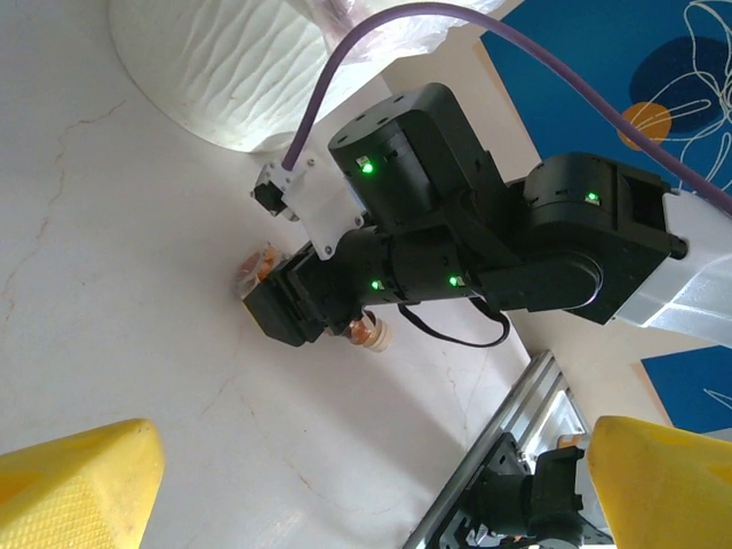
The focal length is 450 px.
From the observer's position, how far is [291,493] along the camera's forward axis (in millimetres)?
376

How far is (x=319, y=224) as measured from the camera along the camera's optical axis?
31.3 centimetres

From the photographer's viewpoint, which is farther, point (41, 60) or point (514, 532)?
point (514, 532)

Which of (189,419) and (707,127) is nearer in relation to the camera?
(189,419)

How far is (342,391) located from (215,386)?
0.130 m

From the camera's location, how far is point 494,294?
245 millimetres

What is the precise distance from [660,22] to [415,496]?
2.024 feet

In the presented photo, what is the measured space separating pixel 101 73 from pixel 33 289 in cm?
20.3

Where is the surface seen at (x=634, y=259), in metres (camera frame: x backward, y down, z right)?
(-0.212, -0.007, 0.127)

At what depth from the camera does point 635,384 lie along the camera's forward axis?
2.268ft

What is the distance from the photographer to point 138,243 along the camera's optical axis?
0.361 meters

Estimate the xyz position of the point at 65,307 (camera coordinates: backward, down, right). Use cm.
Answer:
(-31.3, 2.3, -21.1)

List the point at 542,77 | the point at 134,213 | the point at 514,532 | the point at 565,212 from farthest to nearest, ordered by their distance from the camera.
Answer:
the point at 542,77 > the point at 514,532 > the point at 134,213 > the point at 565,212

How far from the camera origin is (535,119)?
653mm

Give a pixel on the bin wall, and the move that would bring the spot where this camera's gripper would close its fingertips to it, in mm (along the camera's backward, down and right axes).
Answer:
[217,69], offset (-266, -200, -121)

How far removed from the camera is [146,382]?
0.331m

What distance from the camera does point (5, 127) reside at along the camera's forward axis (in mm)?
324

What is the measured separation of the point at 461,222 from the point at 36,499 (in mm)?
208
